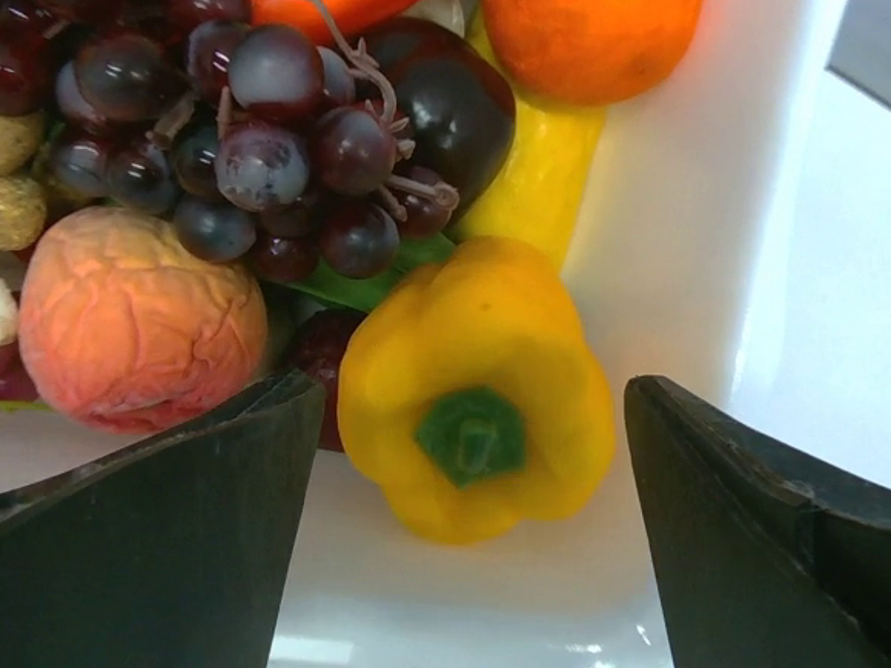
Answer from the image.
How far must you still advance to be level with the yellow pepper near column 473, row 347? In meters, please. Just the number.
0.010
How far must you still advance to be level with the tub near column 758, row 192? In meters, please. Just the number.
0.048
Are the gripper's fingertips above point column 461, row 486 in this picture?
yes
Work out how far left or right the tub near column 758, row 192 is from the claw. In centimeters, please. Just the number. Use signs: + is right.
7.3
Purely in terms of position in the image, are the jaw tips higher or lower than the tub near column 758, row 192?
lower
